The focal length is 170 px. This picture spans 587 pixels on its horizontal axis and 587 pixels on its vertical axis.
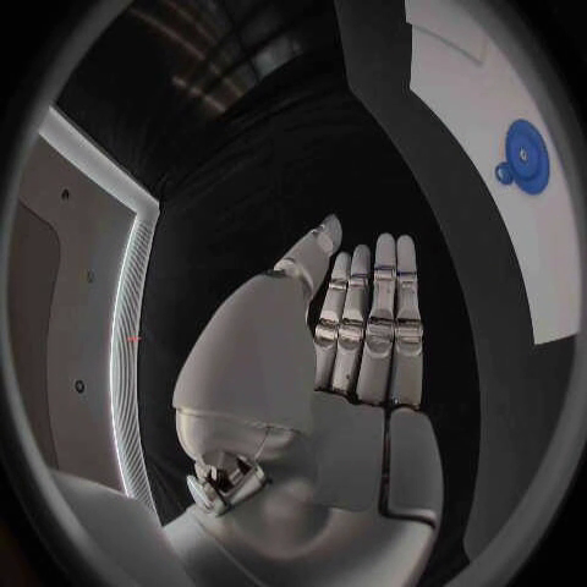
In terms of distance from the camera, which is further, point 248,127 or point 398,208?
point 248,127

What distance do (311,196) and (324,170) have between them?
5.48 inches

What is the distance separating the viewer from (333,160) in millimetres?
736

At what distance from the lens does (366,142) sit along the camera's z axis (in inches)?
27.60

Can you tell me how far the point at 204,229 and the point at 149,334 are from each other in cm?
80.0

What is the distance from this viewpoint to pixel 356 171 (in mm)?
695

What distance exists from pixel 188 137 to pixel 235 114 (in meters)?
0.407

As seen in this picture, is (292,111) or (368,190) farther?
(292,111)

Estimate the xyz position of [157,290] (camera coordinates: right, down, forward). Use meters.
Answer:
(-1.067, -0.024, 1.010)

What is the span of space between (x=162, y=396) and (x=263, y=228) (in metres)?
1.128

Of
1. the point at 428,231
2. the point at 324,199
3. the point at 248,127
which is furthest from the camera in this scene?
the point at 248,127

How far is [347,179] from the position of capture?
27.58 inches

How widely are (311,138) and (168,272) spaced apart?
1178 millimetres

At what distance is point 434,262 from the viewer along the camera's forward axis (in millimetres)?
528

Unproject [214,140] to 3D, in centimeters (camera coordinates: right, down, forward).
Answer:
(-65.6, -98.0, 101.7)

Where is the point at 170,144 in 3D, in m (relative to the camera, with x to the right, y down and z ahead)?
(-1.028, -0.971, 0.913)

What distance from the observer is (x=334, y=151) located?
2.432ft

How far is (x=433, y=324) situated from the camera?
467 mm

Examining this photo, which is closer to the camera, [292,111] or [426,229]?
[426,229]

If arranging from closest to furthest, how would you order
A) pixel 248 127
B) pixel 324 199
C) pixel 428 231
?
pixel 428 231 → pixel 324 199 → pixel 248 127

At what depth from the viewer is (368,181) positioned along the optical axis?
0.671m

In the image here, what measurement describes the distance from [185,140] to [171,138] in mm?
116

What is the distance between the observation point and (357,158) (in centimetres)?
70.2
